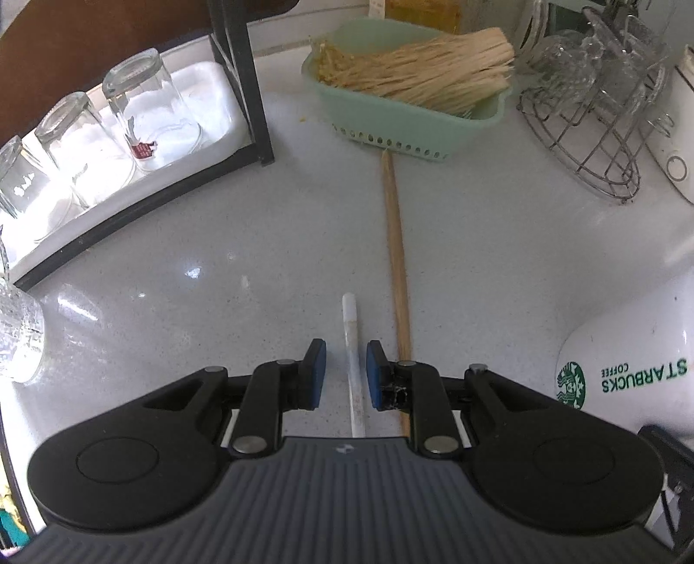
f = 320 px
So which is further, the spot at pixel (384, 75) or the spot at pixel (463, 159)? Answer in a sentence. Between the spot at pixel (384, 75) and the spot at pixel (463, 159), the more distant from the lens is the spot at pixel (463, 159).
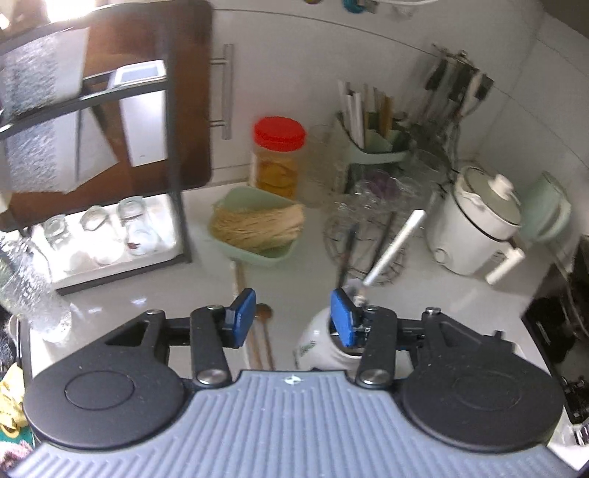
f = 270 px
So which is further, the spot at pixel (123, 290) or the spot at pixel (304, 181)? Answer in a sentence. Between the spot at pixel (123, 290) and the spot at pixel (304, 181), the more distant from the lens is the spot at pixel (304, 181).
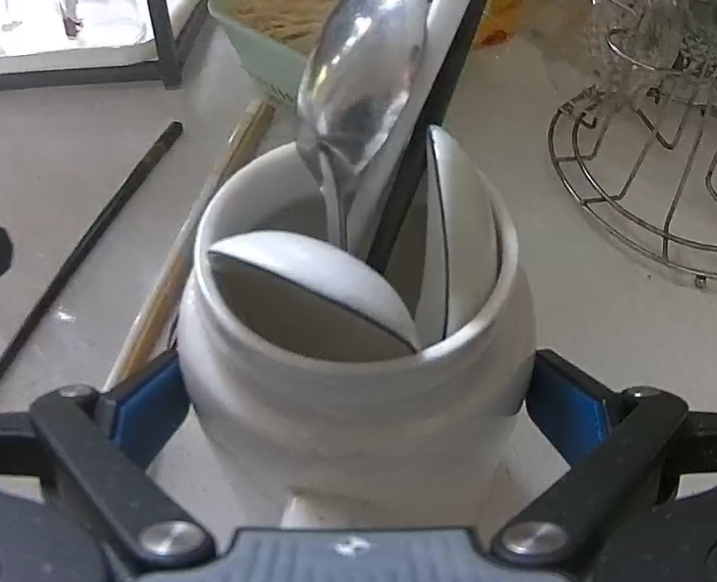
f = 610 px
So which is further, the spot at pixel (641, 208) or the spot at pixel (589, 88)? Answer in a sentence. Between the spot at pixel (641, 208) and the spot at pixel (589, 88), the more distant from the lens is the spot at pixel (589, 88).
